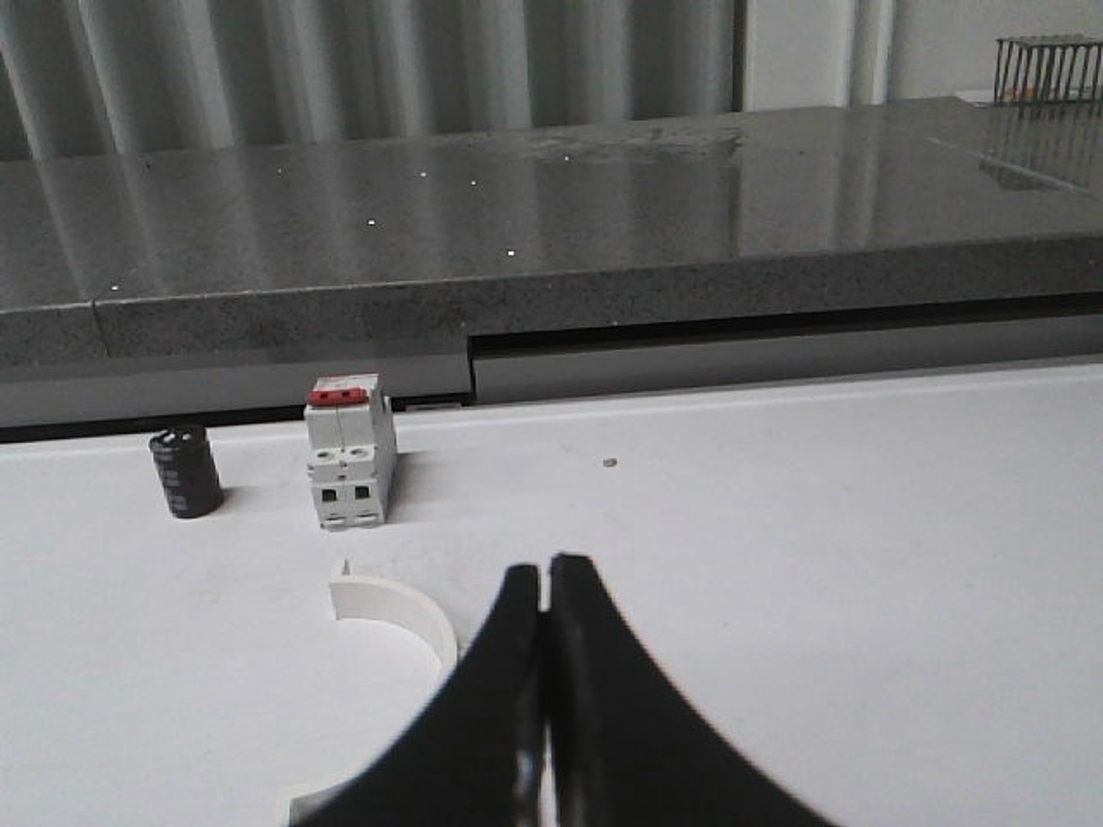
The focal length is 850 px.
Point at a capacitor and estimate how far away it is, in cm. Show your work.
Position in the image: (186, 474)
Edges: (174, 427), (201, 516)
Apparent size = √((201 − 174)² + (516 − 427)²) = 93 px
Real size ≈ 5.3 cm
Distance from the camera = focal length × real size ÷ apparent size = 850 × 5.3 ÷ 93 = 48.4 cm
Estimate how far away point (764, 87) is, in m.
1.074
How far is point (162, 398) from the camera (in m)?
0.583
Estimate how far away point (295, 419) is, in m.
0.601
